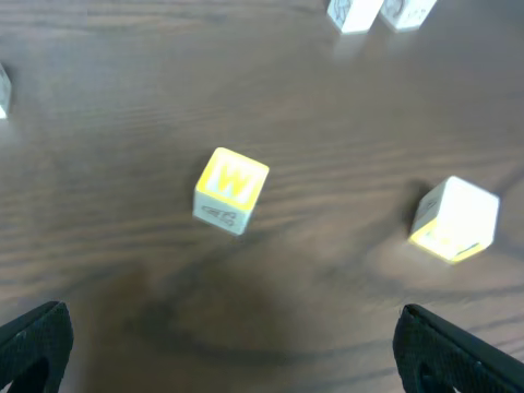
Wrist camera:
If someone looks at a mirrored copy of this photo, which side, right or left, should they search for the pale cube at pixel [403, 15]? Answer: left
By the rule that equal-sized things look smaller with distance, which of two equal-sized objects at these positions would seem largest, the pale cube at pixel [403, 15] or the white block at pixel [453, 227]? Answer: the white block
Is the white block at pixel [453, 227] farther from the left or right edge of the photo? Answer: left
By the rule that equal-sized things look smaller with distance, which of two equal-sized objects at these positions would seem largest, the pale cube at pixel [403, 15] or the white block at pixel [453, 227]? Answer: the white block
